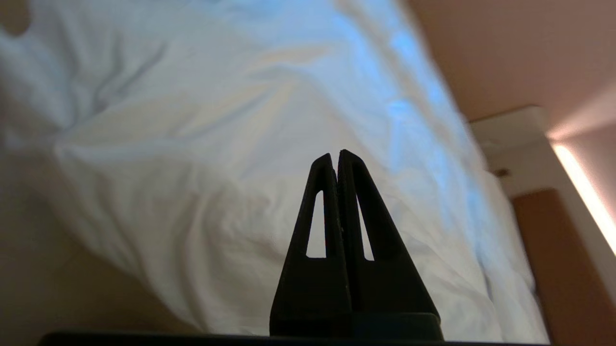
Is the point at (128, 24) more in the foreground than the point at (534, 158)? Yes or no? yes
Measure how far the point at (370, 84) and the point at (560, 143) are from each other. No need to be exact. approx 2.62 m
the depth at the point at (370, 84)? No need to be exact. 0.84 m.
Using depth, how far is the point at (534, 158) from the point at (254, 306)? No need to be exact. About 2.93 m, straight-line.
